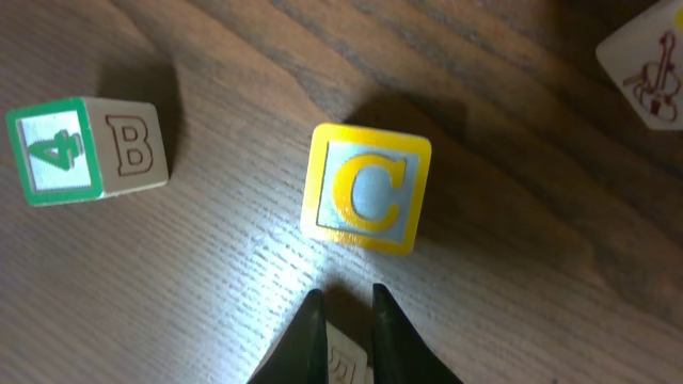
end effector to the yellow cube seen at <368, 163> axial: 0.011 m.
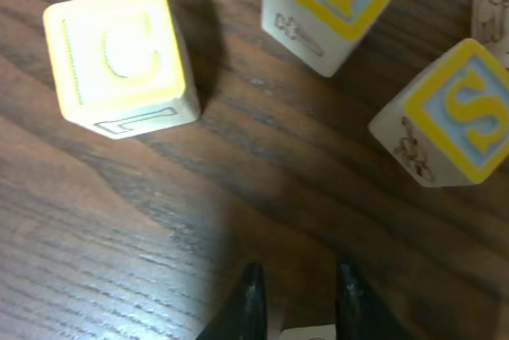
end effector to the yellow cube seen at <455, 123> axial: 0.019 m.
